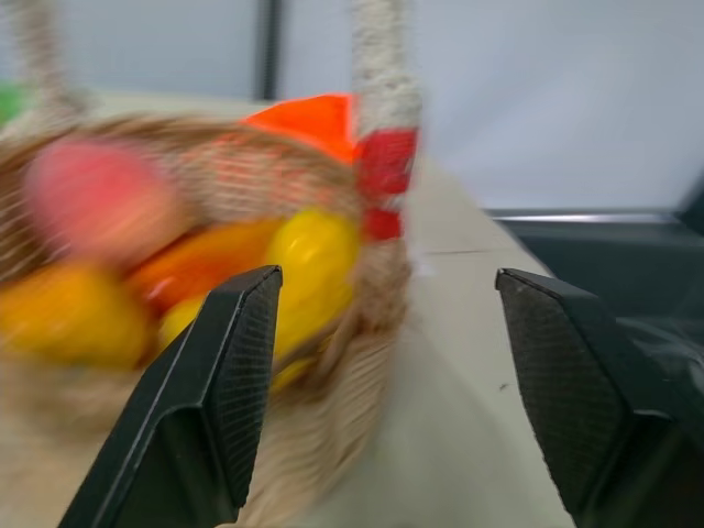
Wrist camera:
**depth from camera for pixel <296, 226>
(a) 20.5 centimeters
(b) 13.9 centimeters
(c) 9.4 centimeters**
a

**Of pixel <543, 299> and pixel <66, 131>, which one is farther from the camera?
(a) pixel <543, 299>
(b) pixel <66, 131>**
b

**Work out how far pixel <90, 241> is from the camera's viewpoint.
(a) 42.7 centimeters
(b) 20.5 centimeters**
b

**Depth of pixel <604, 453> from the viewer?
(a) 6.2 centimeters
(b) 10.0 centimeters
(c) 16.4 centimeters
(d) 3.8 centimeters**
a

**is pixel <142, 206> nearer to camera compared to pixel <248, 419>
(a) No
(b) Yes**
a

